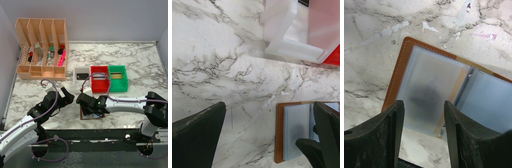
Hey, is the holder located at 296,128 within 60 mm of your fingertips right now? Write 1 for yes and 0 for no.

0

